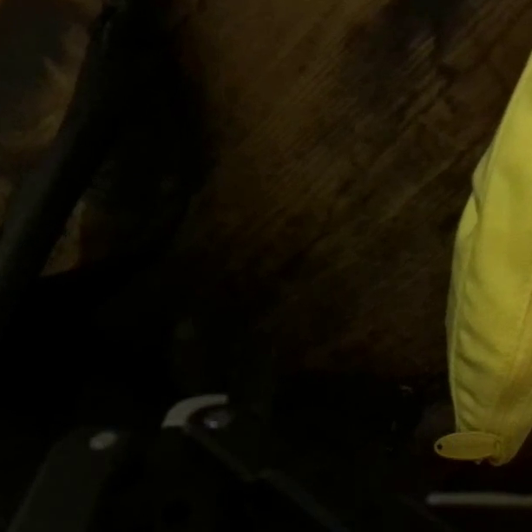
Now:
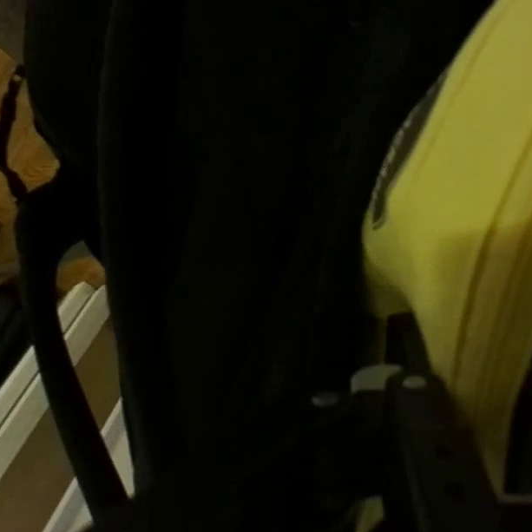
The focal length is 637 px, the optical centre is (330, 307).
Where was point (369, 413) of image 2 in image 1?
moved
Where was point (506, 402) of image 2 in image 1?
moved
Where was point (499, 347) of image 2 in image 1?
moved
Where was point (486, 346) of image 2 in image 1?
moved
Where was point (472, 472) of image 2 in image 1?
on the gripper
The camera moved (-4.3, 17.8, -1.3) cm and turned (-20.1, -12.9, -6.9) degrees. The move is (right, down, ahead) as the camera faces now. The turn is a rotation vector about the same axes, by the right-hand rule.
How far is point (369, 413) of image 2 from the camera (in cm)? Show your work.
In image 1: it moved, so can't triangulate
Depth ≈ 12.4 cm
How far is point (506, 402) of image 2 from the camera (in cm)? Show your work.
In image 1: it moved, so can't triangulate
Depth ≈ 13.2 cm
